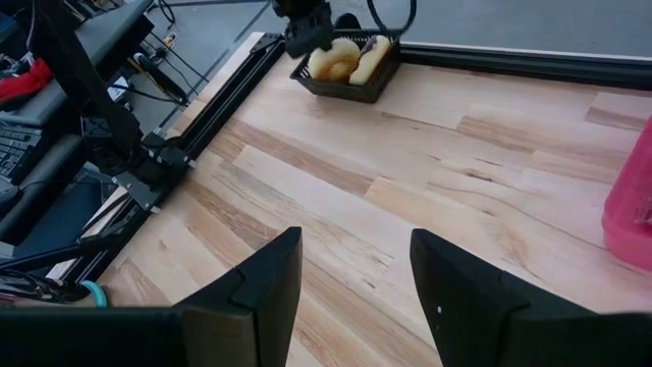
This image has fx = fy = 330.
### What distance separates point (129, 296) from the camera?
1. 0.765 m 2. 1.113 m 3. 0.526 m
3. 0.526 m

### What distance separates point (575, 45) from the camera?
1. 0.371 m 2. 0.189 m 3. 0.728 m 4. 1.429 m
4. 1.429 m

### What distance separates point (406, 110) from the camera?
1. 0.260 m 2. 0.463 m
2. 0.463 m

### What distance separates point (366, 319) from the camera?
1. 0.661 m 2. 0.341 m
2. 0.341 m

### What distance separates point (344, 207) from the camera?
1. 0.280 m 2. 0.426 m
2. 0.426 m

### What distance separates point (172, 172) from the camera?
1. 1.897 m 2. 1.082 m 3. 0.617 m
3. 0.617 m

